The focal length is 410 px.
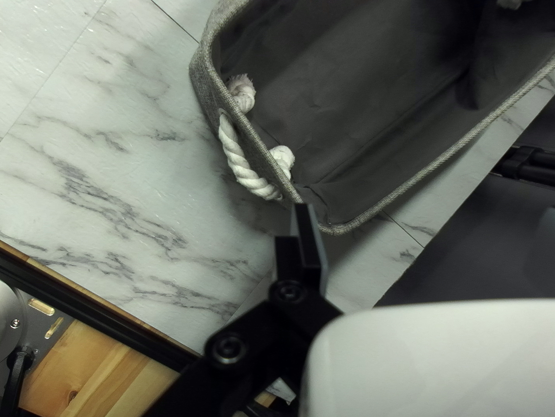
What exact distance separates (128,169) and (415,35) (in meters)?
0.344

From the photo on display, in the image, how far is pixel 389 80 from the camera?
46.8 cm

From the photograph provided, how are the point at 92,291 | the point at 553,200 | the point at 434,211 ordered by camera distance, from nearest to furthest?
the point at 92,291 < the point at 553,200 < the point at 434,211

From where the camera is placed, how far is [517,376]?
0.068m

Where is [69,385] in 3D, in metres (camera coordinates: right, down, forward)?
(-0.238, 0.203, 0.452)

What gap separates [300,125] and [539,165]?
0.300 metres

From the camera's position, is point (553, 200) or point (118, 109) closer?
point (118, 109)

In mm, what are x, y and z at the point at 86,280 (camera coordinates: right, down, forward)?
(-207, 78, 426)

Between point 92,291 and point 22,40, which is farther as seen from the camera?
point 92,291

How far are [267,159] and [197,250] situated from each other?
0.183m

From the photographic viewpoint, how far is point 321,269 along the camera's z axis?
4.41 inches

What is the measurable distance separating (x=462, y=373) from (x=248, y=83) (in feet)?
1.237

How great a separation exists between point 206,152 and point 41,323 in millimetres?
257

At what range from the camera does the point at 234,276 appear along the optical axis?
1.563ft

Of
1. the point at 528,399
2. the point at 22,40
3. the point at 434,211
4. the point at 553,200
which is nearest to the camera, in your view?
the point at 528,399

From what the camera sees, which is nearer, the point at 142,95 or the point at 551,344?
the point at 551,344

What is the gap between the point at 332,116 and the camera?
45.9 centimetres

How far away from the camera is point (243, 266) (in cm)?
47.6

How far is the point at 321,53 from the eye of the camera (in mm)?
436

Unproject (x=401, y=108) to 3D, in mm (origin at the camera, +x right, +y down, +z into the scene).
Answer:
(143, -116, 482)

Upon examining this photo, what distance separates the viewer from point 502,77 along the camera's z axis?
16.70 inches

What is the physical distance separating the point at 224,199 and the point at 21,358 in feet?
0.899

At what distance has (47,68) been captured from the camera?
1.193 feet
